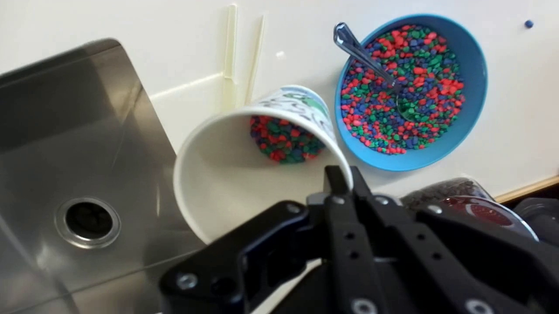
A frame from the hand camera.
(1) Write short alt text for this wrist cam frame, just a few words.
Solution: Gripper at a paper cup of colourful pebbles beside a sink
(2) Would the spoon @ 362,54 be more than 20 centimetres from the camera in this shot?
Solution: Yes.
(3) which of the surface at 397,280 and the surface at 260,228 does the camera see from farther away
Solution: The surface at 260,228.
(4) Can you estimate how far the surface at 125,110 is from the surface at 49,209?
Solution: ~27.1 centimetres.
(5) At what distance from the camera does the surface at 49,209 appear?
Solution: ~64.1 centimetres.
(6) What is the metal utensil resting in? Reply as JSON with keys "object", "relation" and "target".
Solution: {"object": "spoon", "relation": "in", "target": "blue bowl"}
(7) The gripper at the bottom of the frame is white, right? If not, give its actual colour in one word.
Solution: Black
